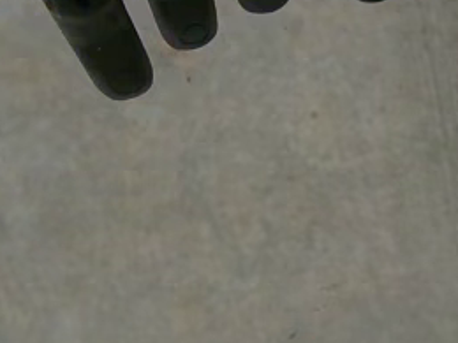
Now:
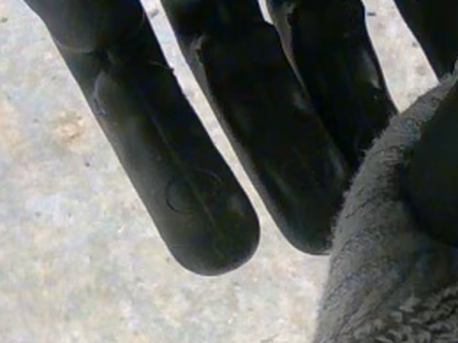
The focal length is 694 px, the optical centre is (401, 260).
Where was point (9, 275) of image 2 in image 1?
[99, 178]
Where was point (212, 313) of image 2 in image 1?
[287, 249]
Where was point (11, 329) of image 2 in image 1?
[94, 232]
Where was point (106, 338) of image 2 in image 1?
[181, 256]
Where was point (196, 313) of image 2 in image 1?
[271, 246]
